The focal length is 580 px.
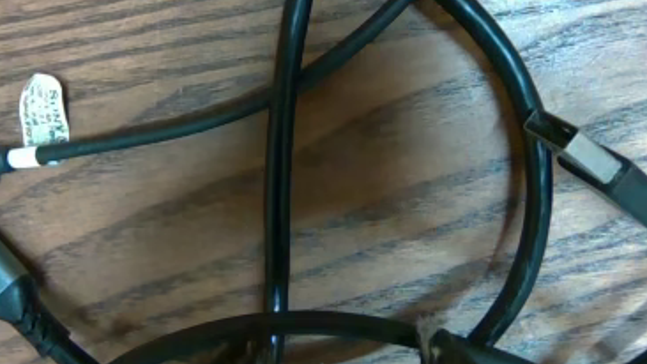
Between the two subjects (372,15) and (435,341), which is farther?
(372,15)

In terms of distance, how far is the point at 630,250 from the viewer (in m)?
0.114

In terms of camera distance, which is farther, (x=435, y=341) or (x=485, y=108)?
(x=485, y=108)

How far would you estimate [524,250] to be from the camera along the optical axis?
11.1 cm

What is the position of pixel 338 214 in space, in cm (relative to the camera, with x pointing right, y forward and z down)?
(0.3, 11.9, 0.7)

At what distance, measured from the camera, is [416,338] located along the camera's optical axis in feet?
0.376

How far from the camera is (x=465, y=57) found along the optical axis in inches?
4.31

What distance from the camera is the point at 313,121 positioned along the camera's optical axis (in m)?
0.116

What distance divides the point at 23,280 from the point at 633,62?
13.2cm

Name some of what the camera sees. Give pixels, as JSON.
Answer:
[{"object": "cables", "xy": [287, 98]}]

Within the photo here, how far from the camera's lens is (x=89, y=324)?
0.433 feet

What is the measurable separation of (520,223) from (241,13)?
70 millimetres

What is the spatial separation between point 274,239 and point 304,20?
4.4cm

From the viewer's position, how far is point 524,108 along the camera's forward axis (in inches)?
4.12

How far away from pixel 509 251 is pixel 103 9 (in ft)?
0.315

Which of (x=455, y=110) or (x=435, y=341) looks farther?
(x=455, y=110)

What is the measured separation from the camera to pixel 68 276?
130 millimetres

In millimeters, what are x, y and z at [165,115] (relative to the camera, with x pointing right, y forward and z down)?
(-32, 120, -14)
